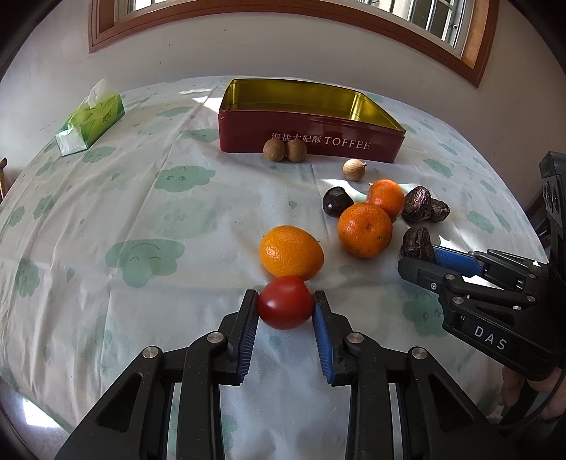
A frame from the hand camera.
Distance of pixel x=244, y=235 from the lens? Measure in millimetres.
165 millimetres
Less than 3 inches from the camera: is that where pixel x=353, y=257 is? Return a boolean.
False
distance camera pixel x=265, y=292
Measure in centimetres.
11.2 centimetres
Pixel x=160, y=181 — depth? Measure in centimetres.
19.2 centimetres
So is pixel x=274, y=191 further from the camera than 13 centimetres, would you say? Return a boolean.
True
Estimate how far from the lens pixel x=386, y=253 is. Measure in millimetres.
170 millimetres
